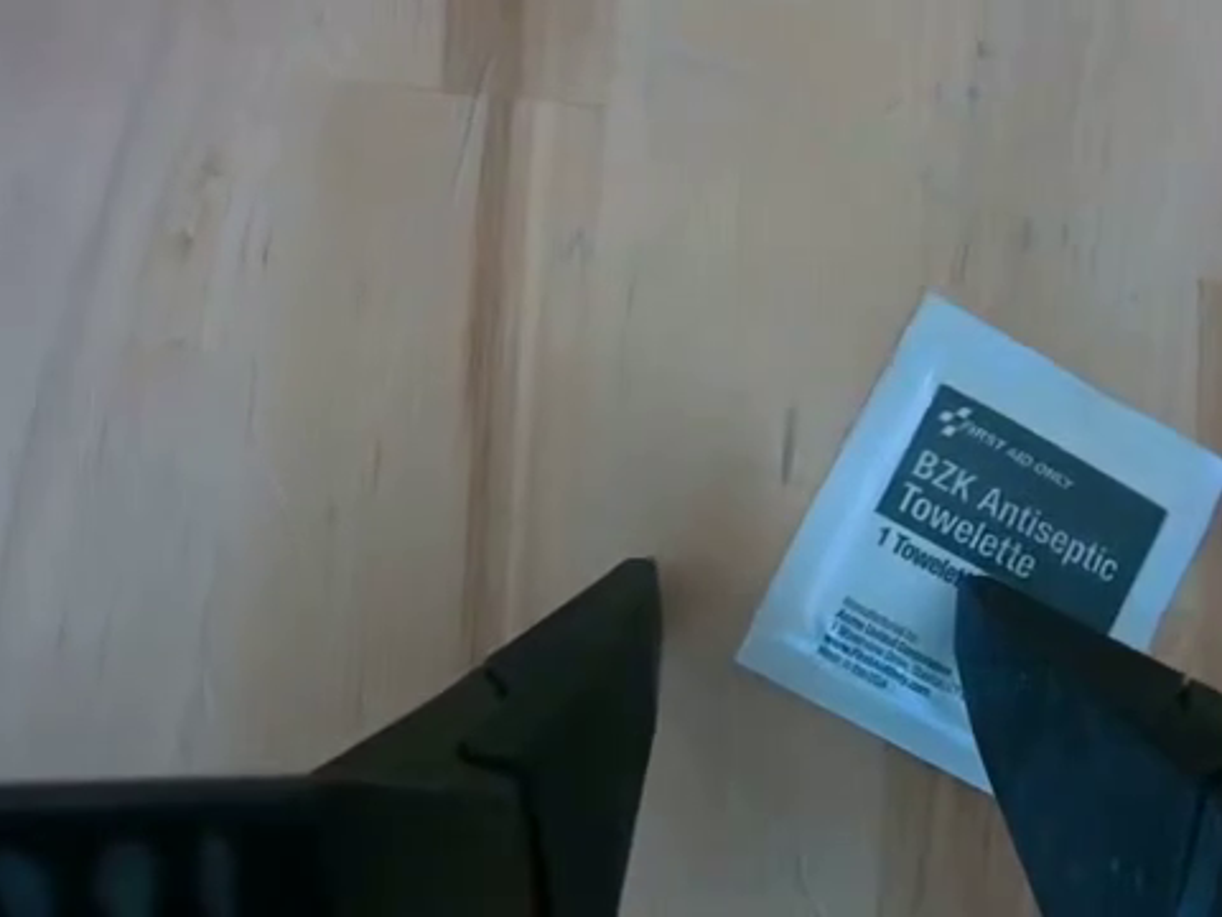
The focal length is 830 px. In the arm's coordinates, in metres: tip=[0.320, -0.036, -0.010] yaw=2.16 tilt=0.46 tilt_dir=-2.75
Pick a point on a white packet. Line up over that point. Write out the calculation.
White packet: at (1009, 480)
Spot straight below the gripper: (811, 609)
Offset right in the image ≈ 0.021 m
Offset up in the image ≈ 0.016 m
Image right, in the arm's axes = (cos(yaw), sin(yaw)) = (cos(2.16), sin(2.16)) = (-0.556, 0.831)
Image up, in the arm's axes = (-sin(yaw), cos(yaw)) = (-0.831, -0.556)
Move = offset right * image right + offset up * image up = 0.021 * (-0.556, 0.831) + 0.016 * (-0.831, -0.556) = (-0.025, 0.009) m
Goal = tip + move = (0.320, -0.036) + (-0.025, 0.009) = (0.295, -0.027) m
Length of the move = sqrt((-0.025)^2 + 0.009^2) = 0.027 m
Lined up before moving (within 0.02 m)? 0.027 >= 0.02, so no
